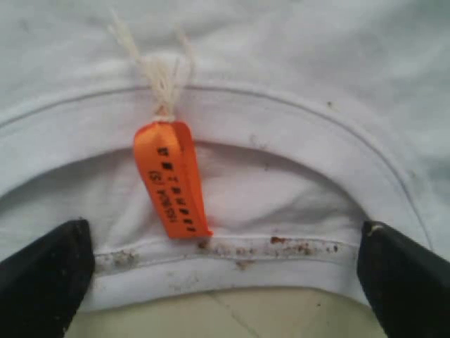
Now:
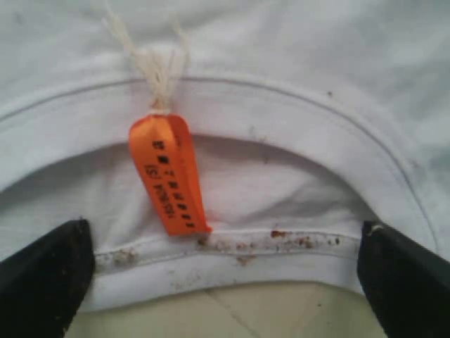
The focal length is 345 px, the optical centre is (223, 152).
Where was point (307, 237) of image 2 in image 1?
[306, 244]
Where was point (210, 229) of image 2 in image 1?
[211, 233]
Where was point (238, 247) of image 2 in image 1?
[238, 252]
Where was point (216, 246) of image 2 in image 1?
[216, 250]
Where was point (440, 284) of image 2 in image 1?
on the gripper
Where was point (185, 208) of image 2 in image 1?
[187, 212]
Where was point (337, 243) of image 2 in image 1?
[336, 251]
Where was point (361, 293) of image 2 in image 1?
[359, 298]
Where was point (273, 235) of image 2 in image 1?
[272, 241]
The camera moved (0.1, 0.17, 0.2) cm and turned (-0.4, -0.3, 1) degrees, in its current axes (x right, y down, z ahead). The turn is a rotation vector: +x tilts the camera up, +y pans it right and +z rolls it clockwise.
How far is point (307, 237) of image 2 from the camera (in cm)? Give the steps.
Same point in image 1: (306, 244)
Lens distortion: small
Without the rotation = (306, 244) rotated by (0.4, 0.3, -1) degrees = (309, 240)
Shift in y = 240 - 237 = 3 px, too small to triangulate
Depth by eye ~ 13.5 cm
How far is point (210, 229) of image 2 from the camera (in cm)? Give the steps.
Same point in image 1: (211, 233)
Lens distortion: small
Without the rotation = (211, 233) rotated by (0.4, 0.3, -1) degrees = (214, 231)
Shift in x = 214 - 210 = 4 px, too small to triangulate
Depth by eye ~ 12.4 cm
